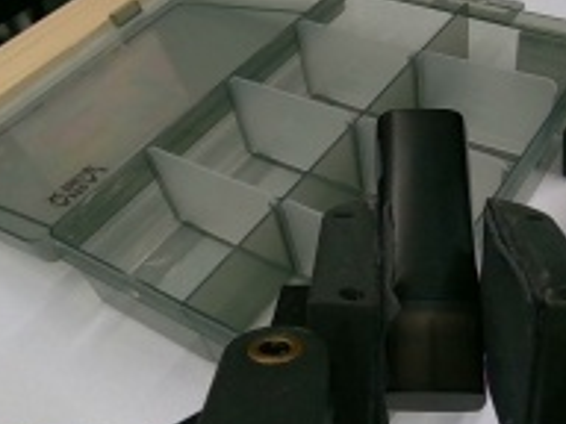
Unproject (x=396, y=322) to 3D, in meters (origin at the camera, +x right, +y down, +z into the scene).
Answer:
(0.017, 0.017, 0.095)

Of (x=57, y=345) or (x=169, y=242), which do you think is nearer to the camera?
(x=57, y=345)

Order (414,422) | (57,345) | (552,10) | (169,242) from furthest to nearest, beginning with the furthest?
(552,10)
(169,242)
(57,345)
(414,422)

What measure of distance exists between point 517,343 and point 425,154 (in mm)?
40

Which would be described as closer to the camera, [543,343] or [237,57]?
[543,343]

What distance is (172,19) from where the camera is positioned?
0.39m

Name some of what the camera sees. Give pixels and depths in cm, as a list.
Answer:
- small black rectangular block (428,231): 10.0 cm

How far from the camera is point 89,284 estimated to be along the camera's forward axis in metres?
0.26

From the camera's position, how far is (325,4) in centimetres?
31.5

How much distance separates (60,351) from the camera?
248mm

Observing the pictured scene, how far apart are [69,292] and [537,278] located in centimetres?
22.4

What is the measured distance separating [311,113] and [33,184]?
0.13m

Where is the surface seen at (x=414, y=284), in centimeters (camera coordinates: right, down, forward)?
(2.0, 1.1, 9.7)

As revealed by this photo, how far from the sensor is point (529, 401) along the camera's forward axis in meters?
0.08

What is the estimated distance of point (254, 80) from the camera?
29.3cm

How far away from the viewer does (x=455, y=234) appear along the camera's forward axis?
100mm

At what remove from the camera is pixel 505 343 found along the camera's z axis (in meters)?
0.08

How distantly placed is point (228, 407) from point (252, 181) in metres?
0.23
